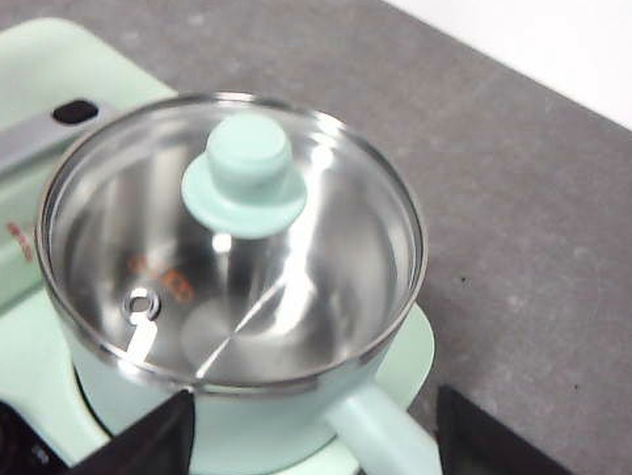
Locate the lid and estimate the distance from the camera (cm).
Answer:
(241, 176), 21.2 cm

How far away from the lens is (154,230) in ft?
0.898

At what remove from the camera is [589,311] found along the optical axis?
0.436m

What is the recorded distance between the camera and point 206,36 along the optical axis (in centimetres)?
60.0

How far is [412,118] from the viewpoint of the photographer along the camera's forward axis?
1.844ft

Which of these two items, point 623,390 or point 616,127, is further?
point 616,127

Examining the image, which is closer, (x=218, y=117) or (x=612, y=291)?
(x=218, y=117)

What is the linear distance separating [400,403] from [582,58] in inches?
17.81

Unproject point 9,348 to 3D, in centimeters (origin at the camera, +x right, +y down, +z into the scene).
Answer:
(-15.0, 5.4, 28.8)

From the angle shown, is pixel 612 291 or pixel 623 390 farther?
pixel 612 291

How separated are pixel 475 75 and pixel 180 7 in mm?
315

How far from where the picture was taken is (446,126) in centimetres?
56.2

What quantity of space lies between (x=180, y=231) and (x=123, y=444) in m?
0.188

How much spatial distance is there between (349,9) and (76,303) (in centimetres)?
54.2

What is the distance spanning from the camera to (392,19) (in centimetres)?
67.8

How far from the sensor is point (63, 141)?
0.951ft

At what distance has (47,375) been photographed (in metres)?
0.282

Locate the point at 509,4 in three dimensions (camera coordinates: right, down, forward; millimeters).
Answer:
(198, -238, 620)
